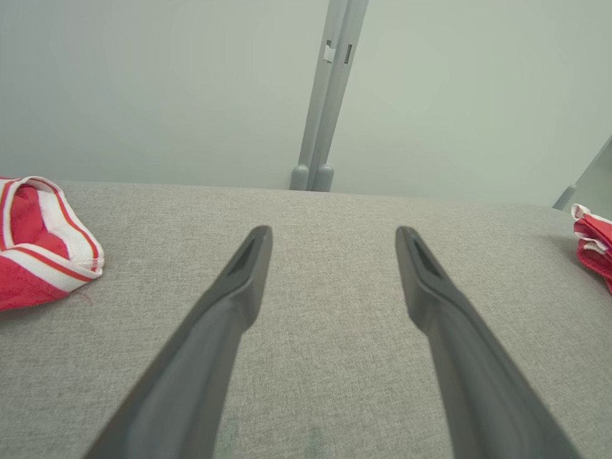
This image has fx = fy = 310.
Comparing the spot at (x=72, y=276) with the pale partition @ (x=138, y=83), the object at greater depth is the pale partition @ (x=138, y=83).
Out of the spot at (x=305, y=405) and the spot at (x=504, y=25), closest to the camera is the spot at (x=305, y=405).
The spot at (x=396, y=391) sits 7.8 inches from the camera.
Along the camera's viewing axis, the spot at (x=579, y=160) is 34.9 inches out.
The pale partition @ (x=138, y=83) lies at a distance from the spot at (x=72, y=276) of about 16.0 inches.
